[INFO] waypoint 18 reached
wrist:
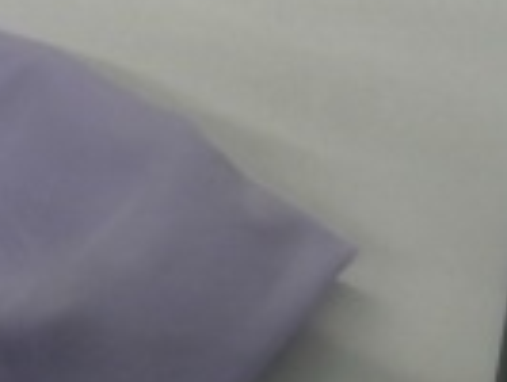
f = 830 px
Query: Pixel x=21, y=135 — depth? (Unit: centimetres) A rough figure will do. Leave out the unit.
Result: 13
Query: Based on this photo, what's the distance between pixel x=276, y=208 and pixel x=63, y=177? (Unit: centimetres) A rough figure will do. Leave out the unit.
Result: 3
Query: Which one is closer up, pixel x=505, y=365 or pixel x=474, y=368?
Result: pixel x=505, y=365
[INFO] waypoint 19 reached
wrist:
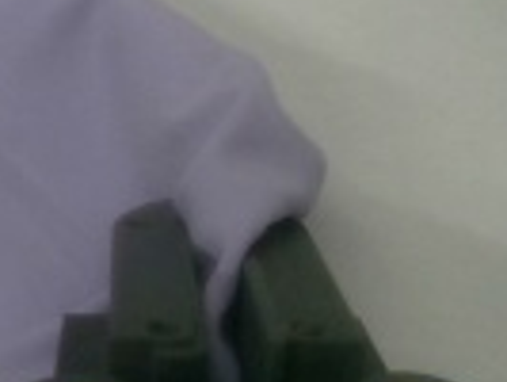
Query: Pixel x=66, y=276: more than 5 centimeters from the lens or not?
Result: yes
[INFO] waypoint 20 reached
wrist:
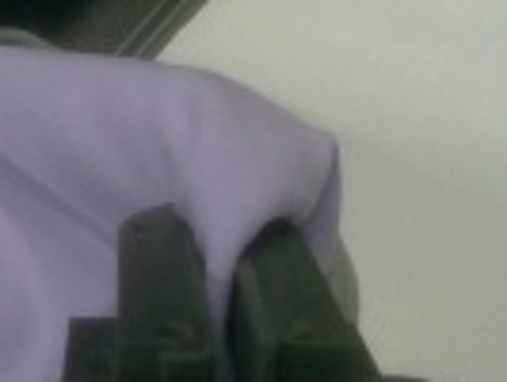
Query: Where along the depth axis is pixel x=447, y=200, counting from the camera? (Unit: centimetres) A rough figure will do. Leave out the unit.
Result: 30
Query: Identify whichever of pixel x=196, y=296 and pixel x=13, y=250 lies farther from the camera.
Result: pixel x=13, y=250
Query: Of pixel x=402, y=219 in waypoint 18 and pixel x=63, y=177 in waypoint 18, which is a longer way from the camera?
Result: pixel x=402, y=219 in waypoint 18
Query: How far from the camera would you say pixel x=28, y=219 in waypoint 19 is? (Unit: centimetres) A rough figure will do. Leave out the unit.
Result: 11
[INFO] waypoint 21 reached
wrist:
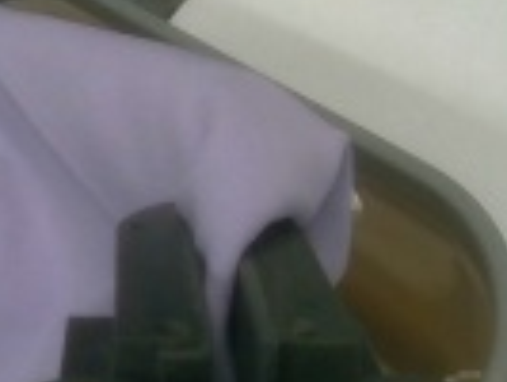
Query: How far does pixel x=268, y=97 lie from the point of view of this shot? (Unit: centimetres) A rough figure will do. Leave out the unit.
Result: 13
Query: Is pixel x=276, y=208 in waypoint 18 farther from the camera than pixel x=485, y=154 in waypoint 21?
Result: no
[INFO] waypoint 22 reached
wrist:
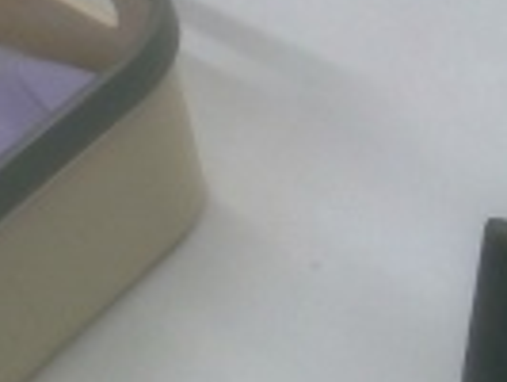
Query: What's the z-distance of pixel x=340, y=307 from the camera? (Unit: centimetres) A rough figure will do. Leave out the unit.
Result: 27
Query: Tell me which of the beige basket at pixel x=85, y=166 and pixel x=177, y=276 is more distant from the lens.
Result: pixel x=177, y=276
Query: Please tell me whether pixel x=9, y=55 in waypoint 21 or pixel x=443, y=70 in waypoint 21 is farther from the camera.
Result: pixel x=443, y=70 in waypoint 21
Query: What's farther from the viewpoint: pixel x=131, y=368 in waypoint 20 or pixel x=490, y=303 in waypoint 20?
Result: pixel x=490, y=303 in waypoint 20
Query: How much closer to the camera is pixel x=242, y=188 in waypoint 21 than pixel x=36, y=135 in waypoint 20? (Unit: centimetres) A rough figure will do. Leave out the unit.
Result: 5
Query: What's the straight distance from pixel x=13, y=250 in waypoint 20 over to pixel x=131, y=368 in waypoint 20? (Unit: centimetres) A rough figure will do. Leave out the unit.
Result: 9
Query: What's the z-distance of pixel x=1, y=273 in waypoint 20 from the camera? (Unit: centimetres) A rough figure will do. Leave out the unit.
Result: 16
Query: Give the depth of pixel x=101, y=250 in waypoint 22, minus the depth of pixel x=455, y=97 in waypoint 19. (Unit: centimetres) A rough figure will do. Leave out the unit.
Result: 14
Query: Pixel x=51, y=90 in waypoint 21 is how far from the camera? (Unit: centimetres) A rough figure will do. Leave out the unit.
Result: 16
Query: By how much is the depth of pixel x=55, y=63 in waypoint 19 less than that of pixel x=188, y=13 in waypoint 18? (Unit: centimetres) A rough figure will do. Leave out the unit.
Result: 6
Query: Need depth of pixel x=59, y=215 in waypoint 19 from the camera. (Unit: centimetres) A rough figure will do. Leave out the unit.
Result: 11
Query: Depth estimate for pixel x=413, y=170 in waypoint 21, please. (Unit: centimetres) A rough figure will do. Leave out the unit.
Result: 17
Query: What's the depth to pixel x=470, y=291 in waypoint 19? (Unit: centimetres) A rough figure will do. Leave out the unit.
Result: 11
